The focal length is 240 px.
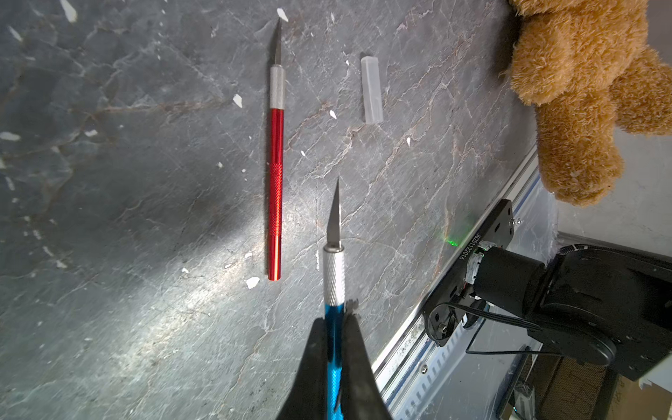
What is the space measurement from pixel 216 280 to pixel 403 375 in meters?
0.23

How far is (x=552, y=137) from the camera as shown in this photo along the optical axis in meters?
0.27

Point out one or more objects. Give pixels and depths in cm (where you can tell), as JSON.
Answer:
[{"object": "blue carving knife", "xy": [334, 276]}, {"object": "loose protective cap", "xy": [371, 91], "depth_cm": 15.6}, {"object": "uncapped red carving knife", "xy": [275, 175], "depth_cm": 13.4}]

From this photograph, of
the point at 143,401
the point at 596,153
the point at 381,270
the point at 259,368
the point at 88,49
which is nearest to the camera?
the point at 88,49

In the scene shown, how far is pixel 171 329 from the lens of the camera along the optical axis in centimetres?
12.1

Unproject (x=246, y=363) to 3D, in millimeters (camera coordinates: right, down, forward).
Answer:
(-56, 96, 149)

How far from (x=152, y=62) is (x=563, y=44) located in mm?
317

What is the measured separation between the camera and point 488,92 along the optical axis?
259 millimetres

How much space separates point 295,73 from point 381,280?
0.546ft

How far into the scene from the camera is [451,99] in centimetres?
22.1

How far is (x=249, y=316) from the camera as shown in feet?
0.47

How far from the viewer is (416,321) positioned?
0.841 ft

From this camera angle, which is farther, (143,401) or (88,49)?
(143,401)

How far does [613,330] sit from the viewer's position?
175 millimetres

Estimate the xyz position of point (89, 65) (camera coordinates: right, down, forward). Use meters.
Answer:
(-0.094, -0.048, 0.089)

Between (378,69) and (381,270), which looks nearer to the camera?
(378,69)

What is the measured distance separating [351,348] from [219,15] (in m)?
0.14

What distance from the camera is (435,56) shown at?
0.653ft
